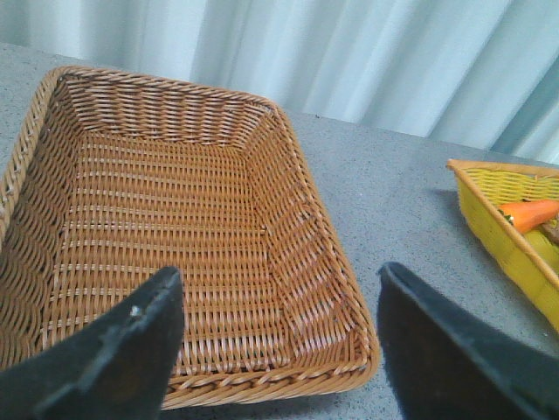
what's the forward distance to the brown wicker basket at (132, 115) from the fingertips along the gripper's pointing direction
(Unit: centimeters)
That'd be 34.8 centimeters.

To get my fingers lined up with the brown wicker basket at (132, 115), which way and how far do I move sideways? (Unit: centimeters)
Estimate: 14.7 centimeters to the left.

